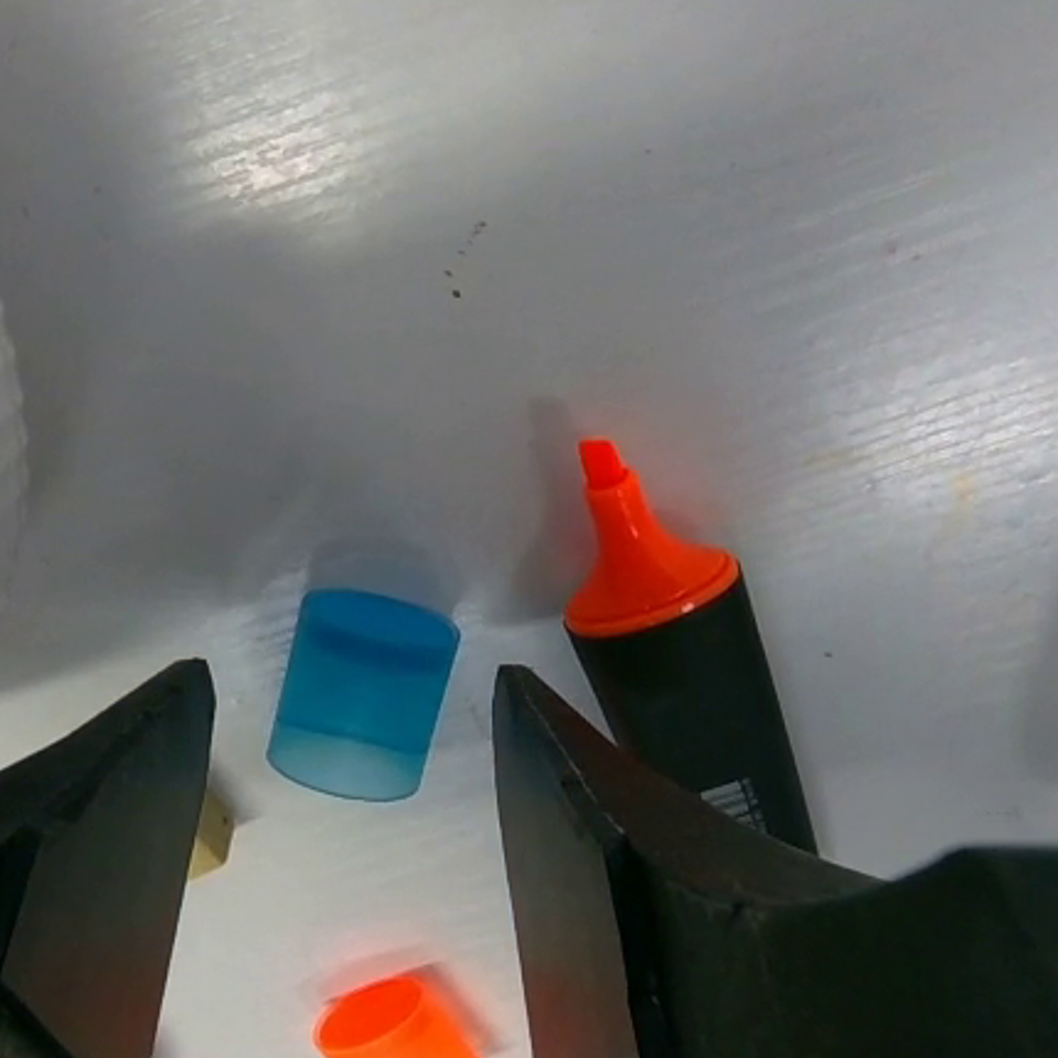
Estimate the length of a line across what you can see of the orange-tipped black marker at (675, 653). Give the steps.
Real span ≈ 2.6 cm
Opposite edges: (589, 678), (757, 630)
Span in the image = √((757 − 589)² + (678 − 630)²) = 175 px
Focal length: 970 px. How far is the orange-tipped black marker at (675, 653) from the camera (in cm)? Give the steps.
Distance from the camera = focal length × real span ÷ span in the image = 970 × 2.6 ÷ 175 = 14.4 cm
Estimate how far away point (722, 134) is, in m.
0.127
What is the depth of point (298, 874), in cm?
18.6
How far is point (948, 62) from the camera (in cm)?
12.2
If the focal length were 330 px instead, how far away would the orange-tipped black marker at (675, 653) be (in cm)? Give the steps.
Distance from the camera = focal length × real span ÷ span in the image = 330 × 2.6 ÷ 175 = 4.9 cm
